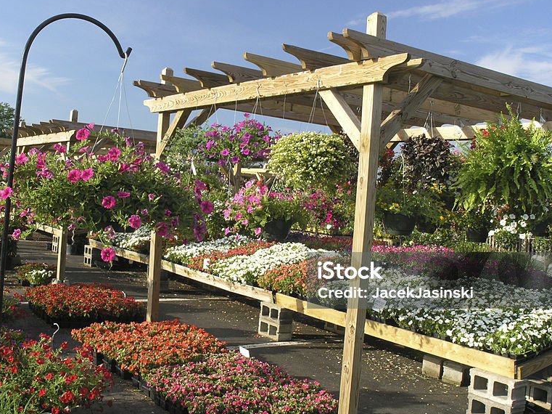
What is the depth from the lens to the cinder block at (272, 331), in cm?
612.9
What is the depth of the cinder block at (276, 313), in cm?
614.1
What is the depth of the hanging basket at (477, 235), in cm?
625.4
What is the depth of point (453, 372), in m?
4.961
